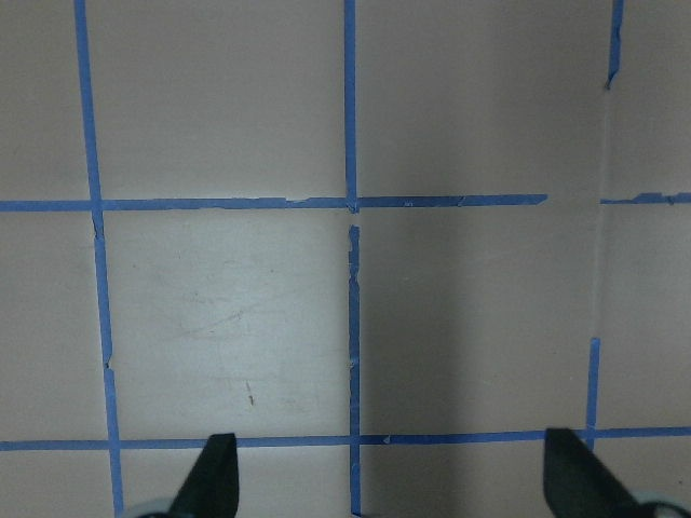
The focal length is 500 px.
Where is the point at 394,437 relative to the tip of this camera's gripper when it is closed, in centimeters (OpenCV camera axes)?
(3.4, 12.1, 34.6)

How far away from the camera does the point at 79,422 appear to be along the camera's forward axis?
0.496m

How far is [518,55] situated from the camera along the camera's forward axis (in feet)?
1.497

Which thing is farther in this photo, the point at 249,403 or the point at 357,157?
the point at 249,403

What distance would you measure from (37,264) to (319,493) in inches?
14.01

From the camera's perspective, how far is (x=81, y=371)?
489mm

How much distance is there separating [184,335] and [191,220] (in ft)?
0.366

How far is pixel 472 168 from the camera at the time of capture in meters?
0.470

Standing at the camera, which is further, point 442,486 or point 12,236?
point 442,486

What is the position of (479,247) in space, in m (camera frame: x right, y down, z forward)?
(0.126, -0.013, 0.481)

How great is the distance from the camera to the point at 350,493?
1.687 ft

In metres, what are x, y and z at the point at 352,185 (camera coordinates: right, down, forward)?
(0.004, -0.071, 0.469)

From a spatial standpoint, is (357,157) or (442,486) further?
(442,486)

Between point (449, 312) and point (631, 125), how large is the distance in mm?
244

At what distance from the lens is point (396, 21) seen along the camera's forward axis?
1.474ft

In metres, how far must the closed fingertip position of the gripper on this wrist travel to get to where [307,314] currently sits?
0.330

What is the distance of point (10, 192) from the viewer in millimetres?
462

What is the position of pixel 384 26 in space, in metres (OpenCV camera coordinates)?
(0.033, -0.211, 0.450)

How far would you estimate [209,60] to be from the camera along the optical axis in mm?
450

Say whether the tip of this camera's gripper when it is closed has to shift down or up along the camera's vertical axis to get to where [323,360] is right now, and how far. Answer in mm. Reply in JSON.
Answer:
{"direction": "down", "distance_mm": 41}

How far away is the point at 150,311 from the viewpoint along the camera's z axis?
48.2cm

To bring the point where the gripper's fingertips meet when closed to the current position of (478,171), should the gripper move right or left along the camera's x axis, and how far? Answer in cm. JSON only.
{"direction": "right", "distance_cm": 11.0}

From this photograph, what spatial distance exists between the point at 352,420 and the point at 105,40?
1.389ft

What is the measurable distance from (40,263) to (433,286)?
37.4 centimetres

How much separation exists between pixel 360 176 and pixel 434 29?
14.7 centimetres
